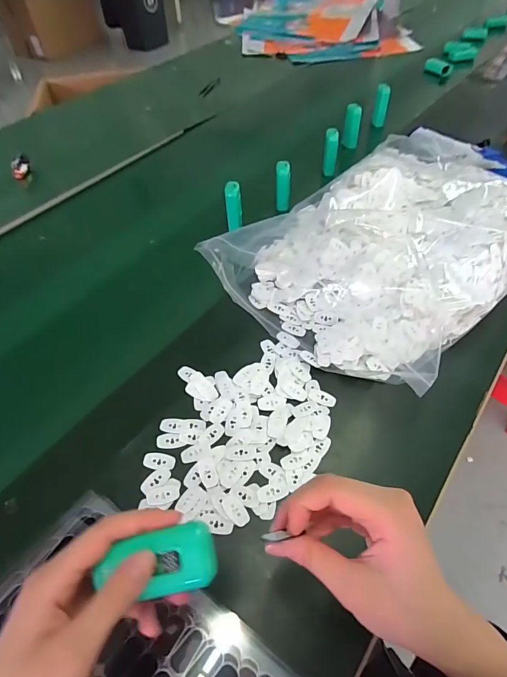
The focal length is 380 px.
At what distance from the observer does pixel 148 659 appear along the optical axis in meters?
0.255

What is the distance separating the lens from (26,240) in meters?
0.651

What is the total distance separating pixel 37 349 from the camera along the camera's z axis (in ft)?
1.779

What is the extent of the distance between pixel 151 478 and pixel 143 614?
0.529 ft

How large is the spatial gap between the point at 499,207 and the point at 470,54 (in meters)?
0.849

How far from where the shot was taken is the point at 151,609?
208mm

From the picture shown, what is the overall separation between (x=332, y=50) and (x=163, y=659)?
146.0 cm

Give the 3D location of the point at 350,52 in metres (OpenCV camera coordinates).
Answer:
(0.280, -0.795, 1.224)

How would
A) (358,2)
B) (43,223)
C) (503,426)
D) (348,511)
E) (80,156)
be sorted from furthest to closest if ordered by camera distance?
(358,2), (503,426), (80,156), (43,223), (348,511)

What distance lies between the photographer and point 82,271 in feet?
2.006

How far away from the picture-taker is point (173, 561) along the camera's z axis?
19.8cm

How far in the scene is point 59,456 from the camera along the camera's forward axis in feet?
1.233

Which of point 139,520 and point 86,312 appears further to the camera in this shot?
point 86,312

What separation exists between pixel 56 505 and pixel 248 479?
181mm

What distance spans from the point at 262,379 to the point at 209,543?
239mm

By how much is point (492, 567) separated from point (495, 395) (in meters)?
0.486

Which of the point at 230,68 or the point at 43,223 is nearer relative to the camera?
the point at 43,223

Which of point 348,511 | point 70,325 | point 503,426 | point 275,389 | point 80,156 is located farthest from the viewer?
point 503,426

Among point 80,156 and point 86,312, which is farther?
point 80,156

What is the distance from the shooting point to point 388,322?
0.449 m

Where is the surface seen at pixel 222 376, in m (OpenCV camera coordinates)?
(-0.035, 0.047, 0.436)

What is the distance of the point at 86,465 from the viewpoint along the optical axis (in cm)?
37.0

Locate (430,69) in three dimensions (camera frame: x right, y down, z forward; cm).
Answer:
(44.8, -65.9, 106.7)
